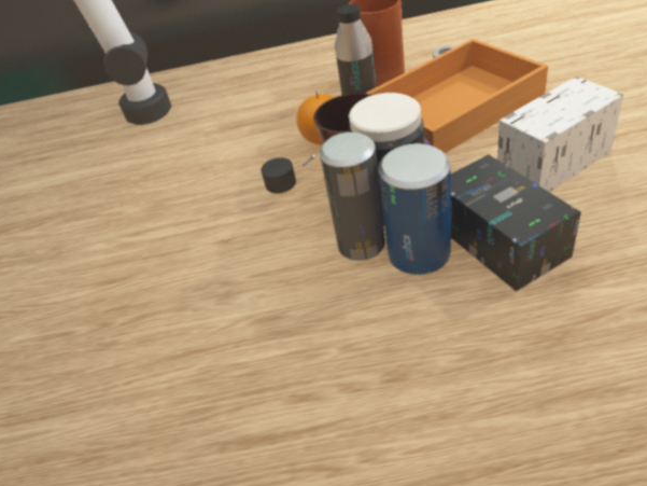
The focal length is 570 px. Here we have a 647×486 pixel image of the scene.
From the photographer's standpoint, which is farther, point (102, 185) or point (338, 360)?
point (102, 185)

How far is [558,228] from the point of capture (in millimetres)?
526

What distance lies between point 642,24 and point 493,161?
497 mm

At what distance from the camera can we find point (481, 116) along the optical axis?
2.409 feet

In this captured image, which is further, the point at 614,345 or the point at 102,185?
the point at 102,185

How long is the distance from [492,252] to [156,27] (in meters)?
0.846

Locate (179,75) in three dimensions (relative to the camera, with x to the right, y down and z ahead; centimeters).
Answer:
(-25.7, -29.8, 101.5)

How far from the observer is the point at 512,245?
52.0 centimetres

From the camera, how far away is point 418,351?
0.521 m

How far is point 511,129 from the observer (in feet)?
2.035

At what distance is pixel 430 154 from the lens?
529 millimetres

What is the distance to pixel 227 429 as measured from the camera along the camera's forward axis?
0.495 metres

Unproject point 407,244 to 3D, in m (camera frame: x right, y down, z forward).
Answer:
(0.082, 0.001, 0.555)

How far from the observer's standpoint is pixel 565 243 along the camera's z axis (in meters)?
0.548

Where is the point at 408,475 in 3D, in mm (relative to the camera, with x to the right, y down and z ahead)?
(66, 180, 441)

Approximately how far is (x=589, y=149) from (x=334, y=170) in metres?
0.317

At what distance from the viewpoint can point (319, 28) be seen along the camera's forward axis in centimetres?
114.6

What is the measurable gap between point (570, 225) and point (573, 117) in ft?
0.475

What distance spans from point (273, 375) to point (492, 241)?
0.798 ft

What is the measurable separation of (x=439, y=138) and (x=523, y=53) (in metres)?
0.290
